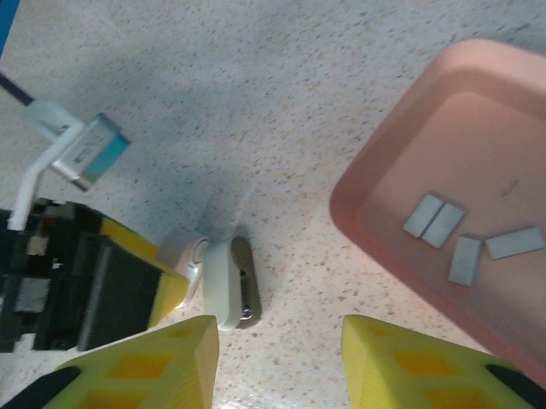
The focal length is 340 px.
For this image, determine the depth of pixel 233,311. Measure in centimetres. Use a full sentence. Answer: The camera sees pixel 233,311 at a depth of 22.1 cm.
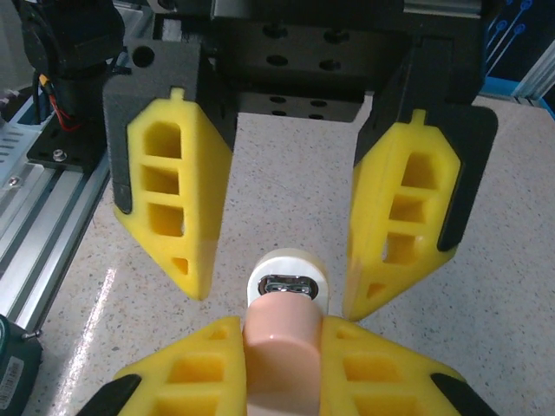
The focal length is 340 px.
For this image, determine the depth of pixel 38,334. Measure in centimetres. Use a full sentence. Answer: The camera sees pixel 38,334 at a depth of 26.5 cm.
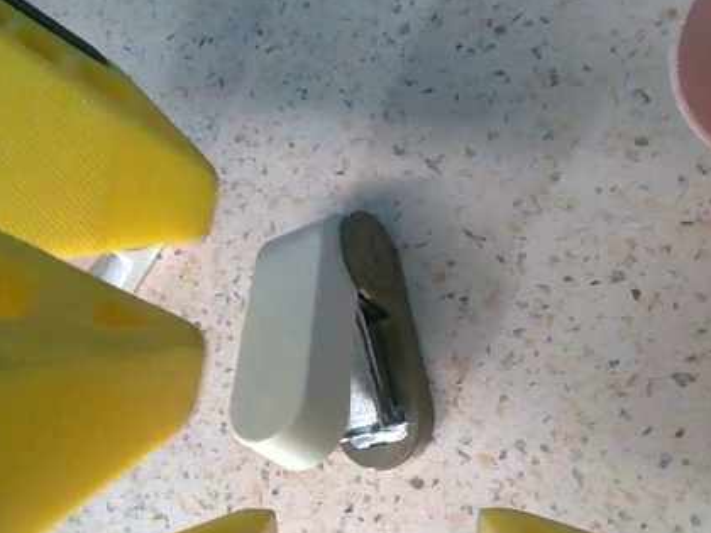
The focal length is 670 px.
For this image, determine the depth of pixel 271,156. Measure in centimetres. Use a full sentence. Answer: The camera sees pixel 271,156 at a depth of 21.1 cm.
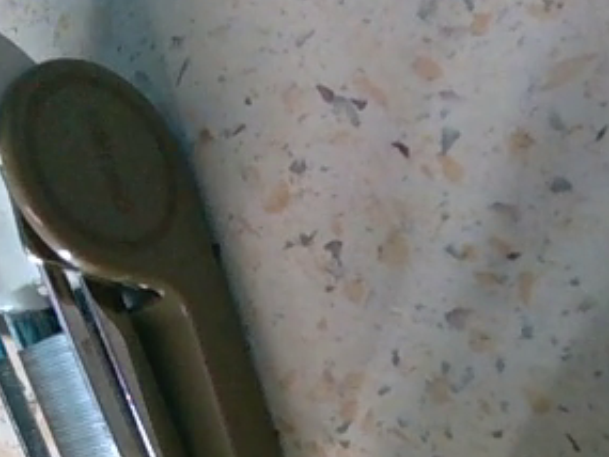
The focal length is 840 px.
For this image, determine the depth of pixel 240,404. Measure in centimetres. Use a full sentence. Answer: The camera sees pixel 240,404 at a depth of 9.9 cm.
